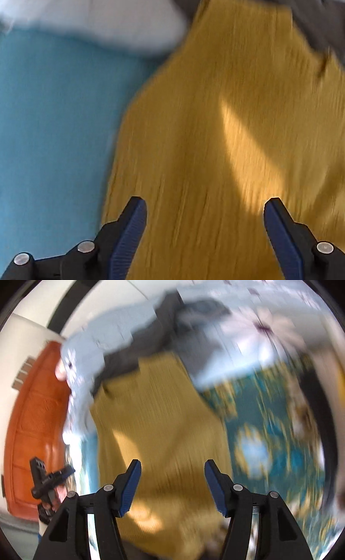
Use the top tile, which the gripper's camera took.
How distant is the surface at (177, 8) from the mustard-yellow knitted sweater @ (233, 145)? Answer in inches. Looks like 7.2 in.
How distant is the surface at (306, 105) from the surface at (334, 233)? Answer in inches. Looks like 8.8 in.
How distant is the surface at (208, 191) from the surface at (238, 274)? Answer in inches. Looks like 4.3 in.
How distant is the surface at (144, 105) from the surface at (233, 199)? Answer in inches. Looks like 5.7 in.
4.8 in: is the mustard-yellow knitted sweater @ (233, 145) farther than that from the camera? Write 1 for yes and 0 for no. 1
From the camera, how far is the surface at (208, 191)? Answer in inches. The camera is 9.9 in from the surface at (208, 191).
